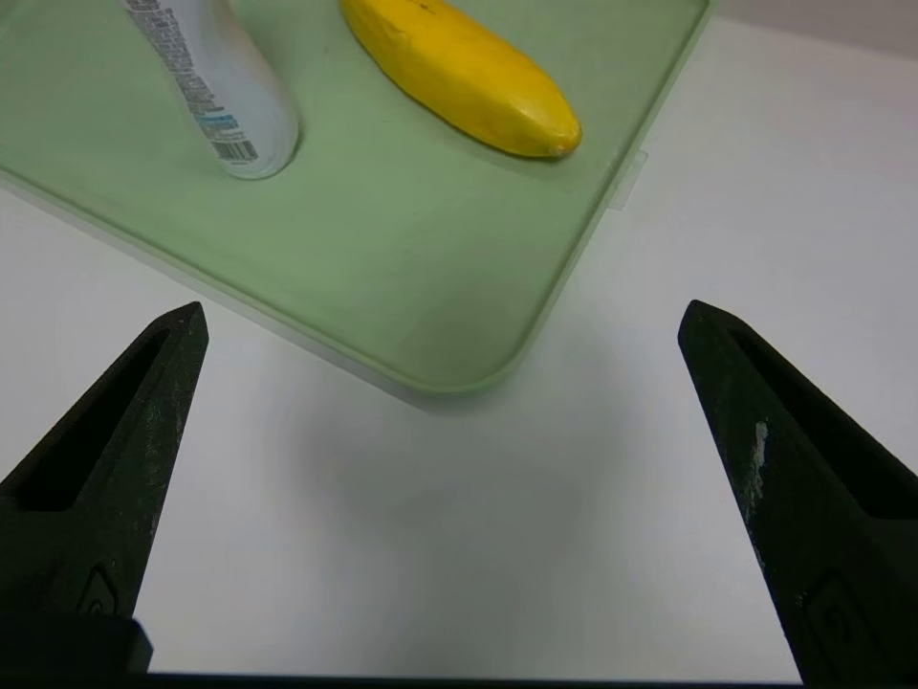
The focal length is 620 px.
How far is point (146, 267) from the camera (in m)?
0.290
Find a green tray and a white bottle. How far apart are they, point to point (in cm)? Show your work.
Green tray: at (402, 247), depth ≈ 26.5 cm
White bottle: at (231, 89), depth ≈ 24.3 cm
Gap in the image plane ≈ 9.0 cm
Depth gap = 26.5 - 24.3 = 2.2 cm
Total distance = sqrt(gap in the image plane^2 + depth gap^2) = sqrt(9.0^2 + 2.2^2) = 9.3 cm
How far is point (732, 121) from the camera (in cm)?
26.0
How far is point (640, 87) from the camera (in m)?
0.271
